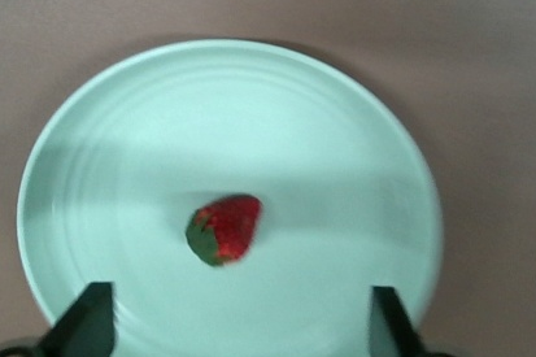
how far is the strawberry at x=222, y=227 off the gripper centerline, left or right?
The TCP must translate sideways to align with the strawberry at x=222, y=227, by 1.4 cm left.

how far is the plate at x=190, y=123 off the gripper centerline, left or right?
The TCP must translate sideways to align with the plate at x=190, y=123, by 2.9 cm left.

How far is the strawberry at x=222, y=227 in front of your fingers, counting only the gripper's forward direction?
The gripper's remaining advance to be level with the strawberry at x=222, y=227 is 7.1 cm.

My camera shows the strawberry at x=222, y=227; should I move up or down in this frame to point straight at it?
Aiming the end effector at the strawberry at x=222, y=227 requires, in the camera image, a move up.

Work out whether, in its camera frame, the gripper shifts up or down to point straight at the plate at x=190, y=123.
Pointing the TCP at the plate at x=190, y=123 means moving it in the image up.

